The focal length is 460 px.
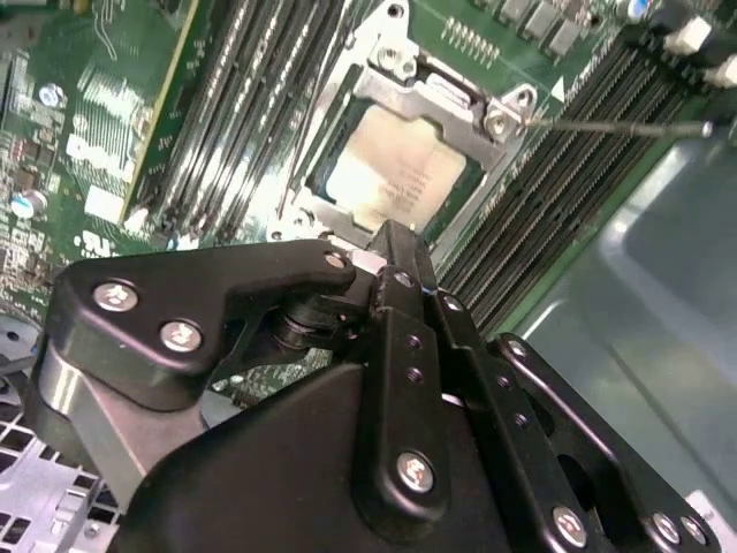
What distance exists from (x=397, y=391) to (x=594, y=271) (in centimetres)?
14.9

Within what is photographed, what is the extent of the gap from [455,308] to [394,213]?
0.215 feet

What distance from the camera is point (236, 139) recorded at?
0.560 feet

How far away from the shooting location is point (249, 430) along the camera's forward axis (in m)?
0.065

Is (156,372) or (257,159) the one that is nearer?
(156,372)

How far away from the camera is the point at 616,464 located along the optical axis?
9.1 centimetres

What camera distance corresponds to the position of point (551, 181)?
0.600ft

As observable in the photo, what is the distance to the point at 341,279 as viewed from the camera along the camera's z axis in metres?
0.108

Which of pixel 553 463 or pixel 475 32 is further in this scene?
pixel 475 32

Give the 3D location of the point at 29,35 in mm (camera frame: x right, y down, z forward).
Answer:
(-98, -69, 131)

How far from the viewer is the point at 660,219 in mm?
177

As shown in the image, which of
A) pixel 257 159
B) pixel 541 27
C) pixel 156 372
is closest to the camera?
pixel 156 372

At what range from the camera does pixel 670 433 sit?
135 millimetres

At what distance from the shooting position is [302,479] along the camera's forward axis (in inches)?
2.42

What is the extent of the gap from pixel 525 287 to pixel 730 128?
0.094m

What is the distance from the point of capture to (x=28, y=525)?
203 mm

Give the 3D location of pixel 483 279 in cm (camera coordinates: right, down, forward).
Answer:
(5.2, 0.2, 20.4)

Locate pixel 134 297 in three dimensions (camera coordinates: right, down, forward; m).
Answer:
(-0.036, 0.004, 0.070)

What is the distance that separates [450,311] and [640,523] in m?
0.061

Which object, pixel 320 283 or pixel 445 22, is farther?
pixel 445 22

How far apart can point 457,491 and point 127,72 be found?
170 mm

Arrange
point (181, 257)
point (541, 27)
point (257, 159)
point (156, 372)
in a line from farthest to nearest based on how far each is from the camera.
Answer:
point (257, 159) > point (541, 27) > point (181, 257) > point (156, 372)

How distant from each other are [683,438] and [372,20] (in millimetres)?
164
